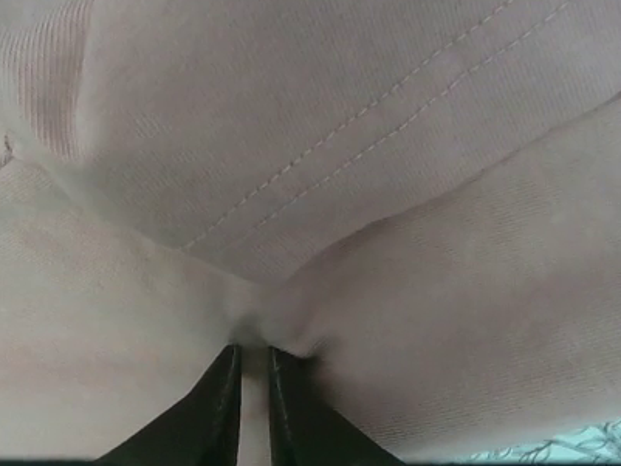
As the crow flies, the surface at column 480, row 305 to the surface at column 592, row 268 is 1 in.
From the viewpoint of this photo, the surface at column 592, row 268 is 5 in away.
Along the camera's viewing axis, the surface at column 480, row 305 is 5 in out.
From the surface at column 545, row 127 to the surface at column 426, row 138 it is 1 in.
Taking depth into account, the surface at column 426, row 250 and the surface at column 30, row 143 are 3 in apart.
Relative to the camera, the surface at column 30, row 143 sits at a depth of 5 in.
